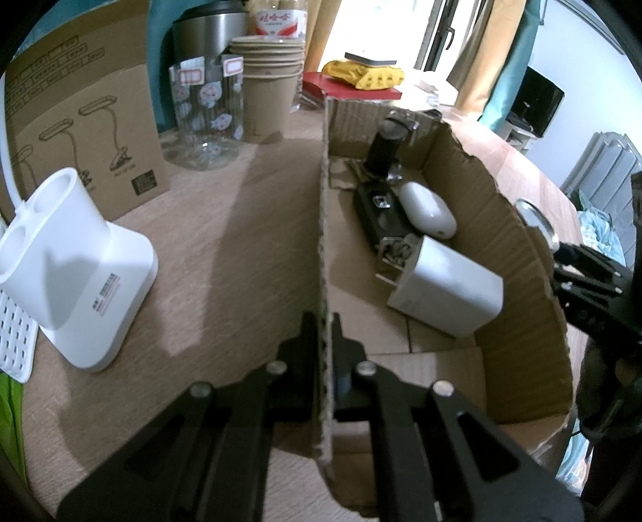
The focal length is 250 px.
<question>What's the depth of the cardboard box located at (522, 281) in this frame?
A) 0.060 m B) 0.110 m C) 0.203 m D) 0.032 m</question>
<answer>B) 0.110 m</answer>
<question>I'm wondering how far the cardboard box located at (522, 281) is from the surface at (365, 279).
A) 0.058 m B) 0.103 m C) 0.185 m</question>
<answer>B) 0.103 m</answer>
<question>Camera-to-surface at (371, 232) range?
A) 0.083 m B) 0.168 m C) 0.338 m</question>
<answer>B) 0.168 m</answer>
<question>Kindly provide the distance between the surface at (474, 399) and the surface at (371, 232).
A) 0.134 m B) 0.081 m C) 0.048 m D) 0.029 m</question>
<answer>A) 0.134 m</answer>
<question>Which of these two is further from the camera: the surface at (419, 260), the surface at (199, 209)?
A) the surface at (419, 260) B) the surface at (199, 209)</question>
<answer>B) the surface at (199, 209)</answer>
